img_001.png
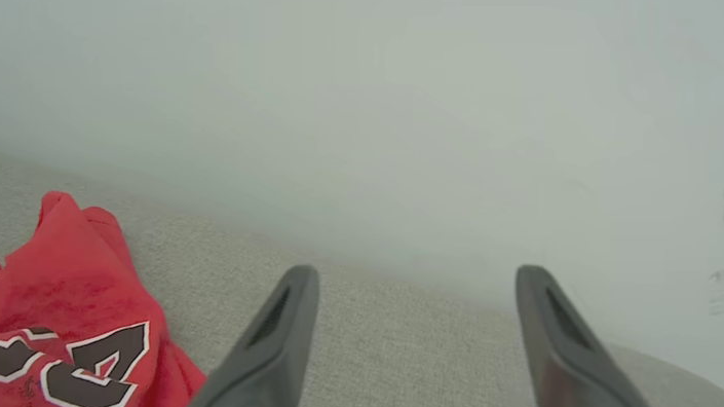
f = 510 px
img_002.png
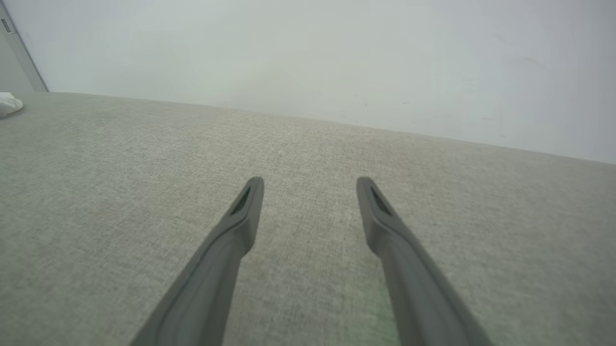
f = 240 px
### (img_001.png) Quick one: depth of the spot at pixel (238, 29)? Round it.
22 inches

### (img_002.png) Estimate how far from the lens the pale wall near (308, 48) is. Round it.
17 inches

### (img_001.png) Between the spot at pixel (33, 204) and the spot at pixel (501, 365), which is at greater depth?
The spot at pixel (33, 204)

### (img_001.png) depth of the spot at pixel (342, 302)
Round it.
15 inches

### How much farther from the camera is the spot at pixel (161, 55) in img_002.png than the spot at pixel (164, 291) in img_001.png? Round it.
6 inches

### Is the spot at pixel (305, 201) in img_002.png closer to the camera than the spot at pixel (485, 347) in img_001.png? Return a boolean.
True

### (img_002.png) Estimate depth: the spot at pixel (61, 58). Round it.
24 inches

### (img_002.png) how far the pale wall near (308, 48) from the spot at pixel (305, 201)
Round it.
14 inches

